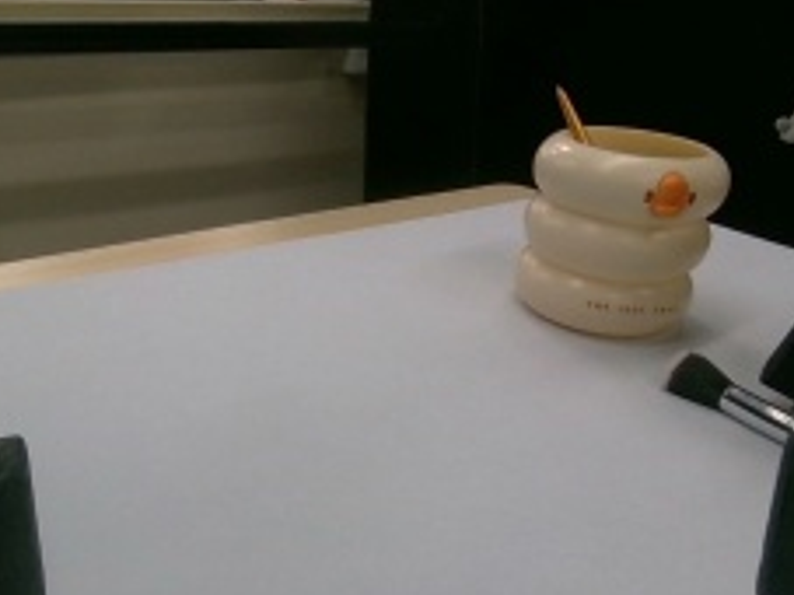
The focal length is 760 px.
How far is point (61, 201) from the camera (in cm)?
153.6
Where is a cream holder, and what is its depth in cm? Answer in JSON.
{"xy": [634, 190], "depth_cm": 38.1}
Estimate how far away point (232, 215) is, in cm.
177.6
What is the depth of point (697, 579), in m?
0.26
